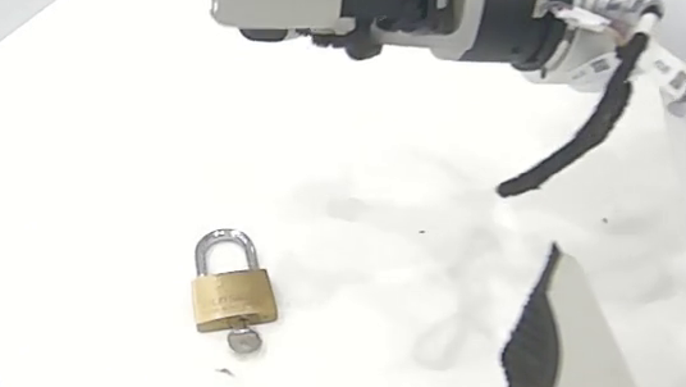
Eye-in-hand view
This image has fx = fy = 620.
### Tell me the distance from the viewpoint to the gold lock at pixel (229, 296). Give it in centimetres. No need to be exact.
34 centimetres

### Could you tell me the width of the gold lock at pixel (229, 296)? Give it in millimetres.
42 millimetres

